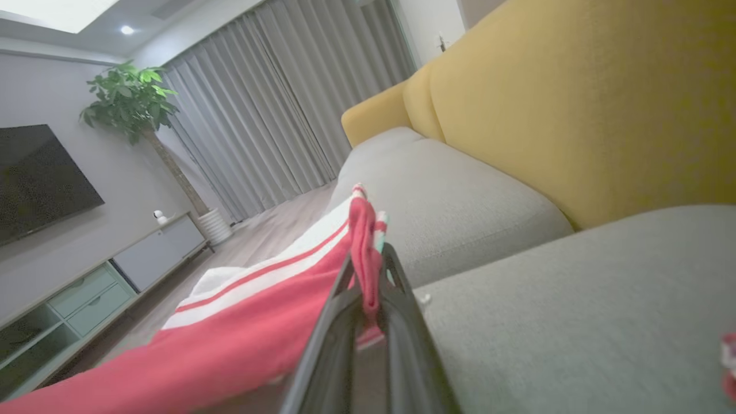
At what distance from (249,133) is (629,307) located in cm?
384.3

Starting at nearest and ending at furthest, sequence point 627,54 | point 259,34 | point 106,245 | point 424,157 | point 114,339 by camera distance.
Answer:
1. point 627,54
2. point 424,157
3. point 114,339
4. point 106,245
5. point 259,34

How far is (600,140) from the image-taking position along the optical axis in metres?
0.394

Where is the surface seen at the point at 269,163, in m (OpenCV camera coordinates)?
(-1.251, -0.848, 3.583)

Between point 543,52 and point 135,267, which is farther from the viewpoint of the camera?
point 135,267

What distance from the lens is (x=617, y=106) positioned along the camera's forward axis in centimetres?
36.2

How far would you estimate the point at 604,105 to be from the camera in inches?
14.52

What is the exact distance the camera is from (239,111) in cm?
335.2

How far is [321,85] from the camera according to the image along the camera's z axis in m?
3.213

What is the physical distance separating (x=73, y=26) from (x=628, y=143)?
12.954 ft

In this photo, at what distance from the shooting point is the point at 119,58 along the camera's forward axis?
303.2 cm

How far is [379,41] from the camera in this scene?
304.2 cm

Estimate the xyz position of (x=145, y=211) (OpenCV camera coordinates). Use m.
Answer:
(-2.166, -0.181, 2.704)

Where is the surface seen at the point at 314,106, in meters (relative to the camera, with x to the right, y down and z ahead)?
(-0.629, -1.446, 3.297)

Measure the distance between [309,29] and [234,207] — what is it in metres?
2.361

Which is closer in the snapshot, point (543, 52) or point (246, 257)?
point (543, 52)

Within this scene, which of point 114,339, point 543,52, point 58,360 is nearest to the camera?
point 543,52

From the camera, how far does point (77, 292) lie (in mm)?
1666

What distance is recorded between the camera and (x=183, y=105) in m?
3.350

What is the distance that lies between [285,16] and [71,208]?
267.7cm

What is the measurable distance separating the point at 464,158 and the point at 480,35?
31.1 centimetres

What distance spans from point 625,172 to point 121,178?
3504 mm

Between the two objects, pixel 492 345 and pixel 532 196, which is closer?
pixel 492 345
